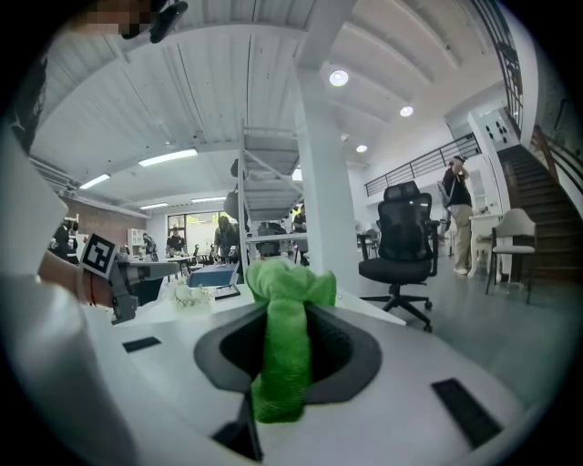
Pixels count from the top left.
> What is the depth value of the point at column 388, row 175?
I'd estimate 5.63 m.
> Estimate depth: the cloth at column 284, row 346.
Roughly 0.07 m from the viewpoint.
> Guess how far the point at column 196, row 276 is from the lens.
That's 1.52 m.
> Which one's nearer, the point at column 354, row 162 or the point at column 266, row 293?
That's the point at column 266, row 293.
